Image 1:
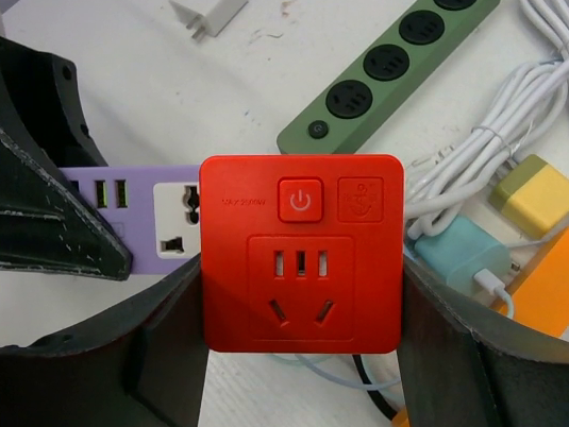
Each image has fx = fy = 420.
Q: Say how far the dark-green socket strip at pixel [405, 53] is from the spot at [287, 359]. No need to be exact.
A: About 250 millimetres
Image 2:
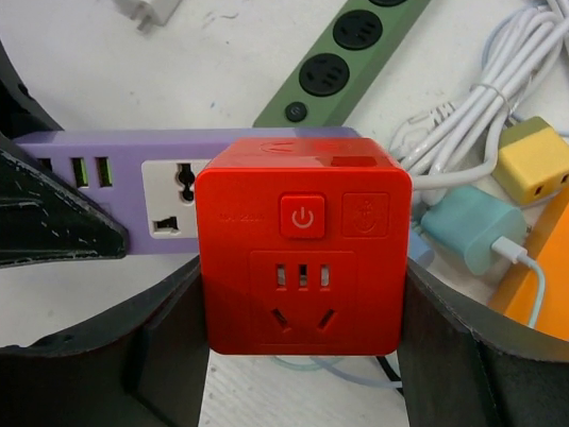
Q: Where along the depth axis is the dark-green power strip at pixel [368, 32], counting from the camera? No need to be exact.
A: About 300 millimetres
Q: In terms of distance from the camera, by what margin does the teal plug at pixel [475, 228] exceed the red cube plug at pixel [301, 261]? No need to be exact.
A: About 111 millimetres
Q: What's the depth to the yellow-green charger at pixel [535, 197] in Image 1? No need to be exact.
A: About 266 millimetres
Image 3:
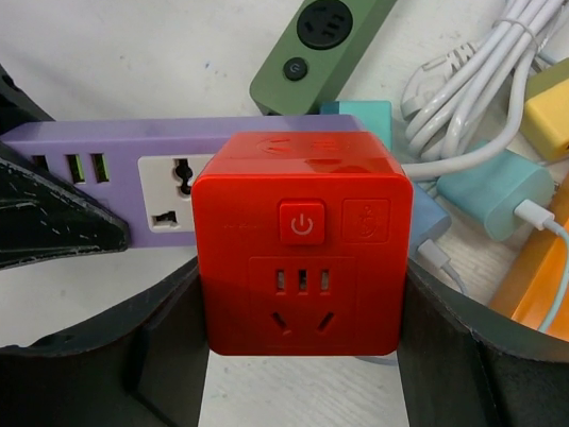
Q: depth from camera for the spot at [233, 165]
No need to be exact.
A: About 116 millimetres
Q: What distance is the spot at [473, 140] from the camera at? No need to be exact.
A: About 254 millimetres
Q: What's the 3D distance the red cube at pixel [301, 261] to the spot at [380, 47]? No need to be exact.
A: About 222 millimetres
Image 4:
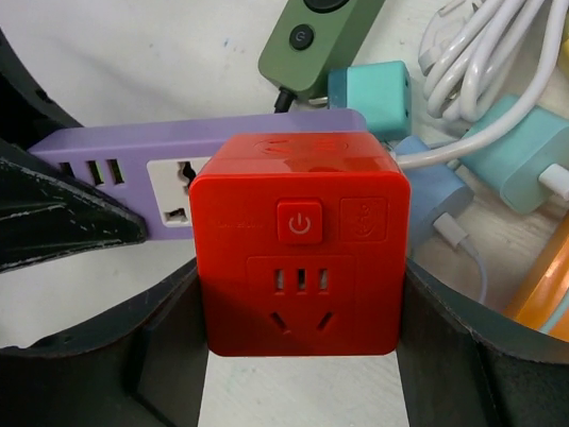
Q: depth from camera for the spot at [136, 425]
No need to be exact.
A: About 81 millimetres
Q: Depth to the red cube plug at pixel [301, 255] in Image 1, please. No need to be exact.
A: About 119 millimetres
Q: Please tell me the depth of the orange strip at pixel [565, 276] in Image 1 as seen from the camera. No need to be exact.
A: About 222 millimetres
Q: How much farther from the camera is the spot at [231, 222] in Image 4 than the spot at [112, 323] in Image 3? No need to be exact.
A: 25 millimetres
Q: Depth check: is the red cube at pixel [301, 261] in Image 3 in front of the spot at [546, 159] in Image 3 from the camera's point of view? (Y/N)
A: Y
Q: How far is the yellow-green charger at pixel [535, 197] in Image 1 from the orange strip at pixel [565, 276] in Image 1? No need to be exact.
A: About 65 millimetres
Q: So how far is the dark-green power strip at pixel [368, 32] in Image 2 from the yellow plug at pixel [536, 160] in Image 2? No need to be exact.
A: About 146 millimetres
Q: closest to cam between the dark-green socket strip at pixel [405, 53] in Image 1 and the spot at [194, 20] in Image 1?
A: The dark-green socket strip at pixel [405, 53] in Image 1
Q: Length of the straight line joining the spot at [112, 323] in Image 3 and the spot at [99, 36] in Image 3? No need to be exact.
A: About 336 millimetres
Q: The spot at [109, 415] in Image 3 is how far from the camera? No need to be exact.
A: About 70 millimetres
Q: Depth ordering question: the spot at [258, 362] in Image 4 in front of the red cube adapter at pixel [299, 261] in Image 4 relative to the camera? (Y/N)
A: N
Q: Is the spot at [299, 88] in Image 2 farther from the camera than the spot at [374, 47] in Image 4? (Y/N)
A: Y
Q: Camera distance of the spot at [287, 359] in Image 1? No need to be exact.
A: About 290 millimetres
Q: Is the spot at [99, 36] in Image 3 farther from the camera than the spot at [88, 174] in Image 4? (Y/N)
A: Y
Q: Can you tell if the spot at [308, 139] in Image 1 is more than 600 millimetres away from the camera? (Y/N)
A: N
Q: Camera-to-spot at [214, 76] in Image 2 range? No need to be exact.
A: About 354 millimetres
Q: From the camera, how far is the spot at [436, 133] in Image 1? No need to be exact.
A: About 329 millimetres
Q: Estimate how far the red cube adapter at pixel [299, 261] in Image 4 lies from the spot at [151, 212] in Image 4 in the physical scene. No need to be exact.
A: About 101 millimetres
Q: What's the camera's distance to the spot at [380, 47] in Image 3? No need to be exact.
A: About 285 millimetres
